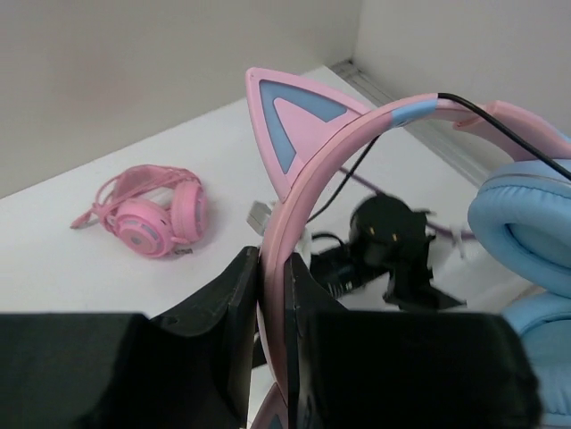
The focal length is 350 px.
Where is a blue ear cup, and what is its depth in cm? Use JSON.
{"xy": [520, 210], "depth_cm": 16.5}
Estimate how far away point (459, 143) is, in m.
0.791
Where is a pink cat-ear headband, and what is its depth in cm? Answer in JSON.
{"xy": [152, 227], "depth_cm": 54.5}
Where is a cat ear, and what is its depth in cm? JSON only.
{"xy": [296, 112], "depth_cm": 13.4}
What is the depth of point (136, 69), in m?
0.655
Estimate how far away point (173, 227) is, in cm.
56.0
